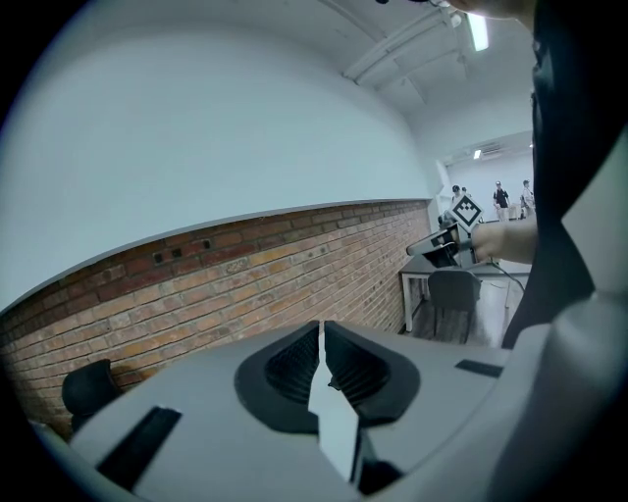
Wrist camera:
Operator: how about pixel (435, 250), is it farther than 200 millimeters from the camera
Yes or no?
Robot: Yes.
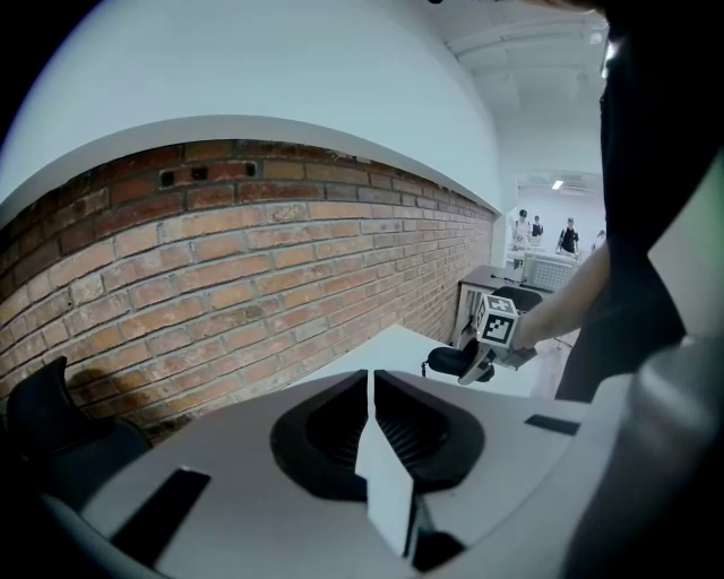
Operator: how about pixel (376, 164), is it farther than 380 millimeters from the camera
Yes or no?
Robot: Yes.
